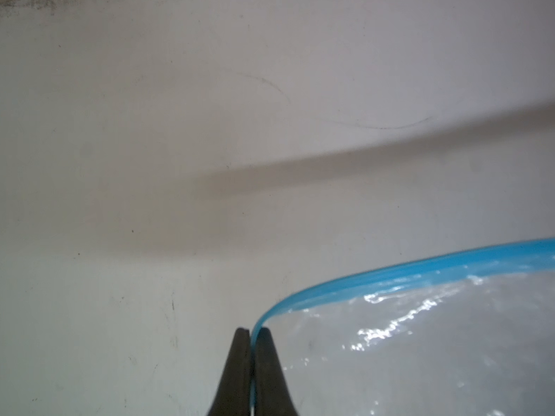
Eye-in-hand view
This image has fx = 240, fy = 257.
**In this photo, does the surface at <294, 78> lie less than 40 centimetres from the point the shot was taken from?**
Yep.

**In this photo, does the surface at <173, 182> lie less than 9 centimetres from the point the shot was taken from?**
Nope.

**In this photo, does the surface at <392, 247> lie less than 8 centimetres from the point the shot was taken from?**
Nope.

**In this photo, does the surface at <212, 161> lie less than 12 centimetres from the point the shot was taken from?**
Nope.

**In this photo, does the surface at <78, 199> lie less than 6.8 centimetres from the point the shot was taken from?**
Nope.

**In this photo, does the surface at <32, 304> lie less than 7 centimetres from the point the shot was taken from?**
Nope.

